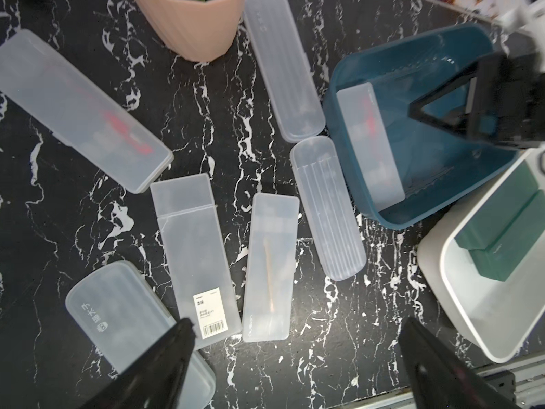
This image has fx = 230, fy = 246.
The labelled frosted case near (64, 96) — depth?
264 mm
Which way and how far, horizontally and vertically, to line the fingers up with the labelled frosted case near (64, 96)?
left 271 mm; up 69 mm
